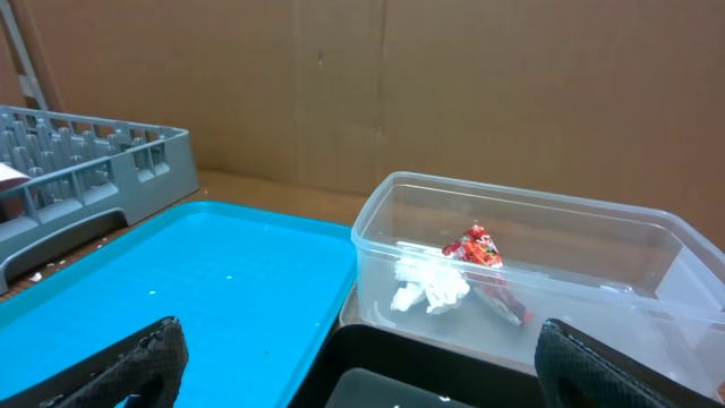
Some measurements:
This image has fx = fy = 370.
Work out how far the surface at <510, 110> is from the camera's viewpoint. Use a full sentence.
The surface at <510, 110> has a depth from the camera of 53.1 centimeters.
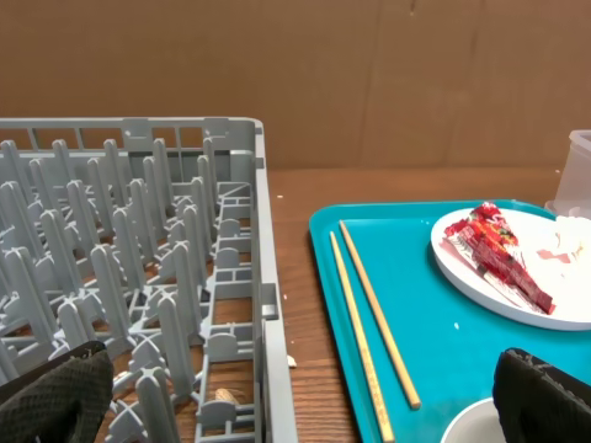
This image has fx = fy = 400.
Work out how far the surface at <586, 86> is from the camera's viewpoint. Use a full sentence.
The surface at <586, 86> has a depth from the camera of 59.2 centimeters.
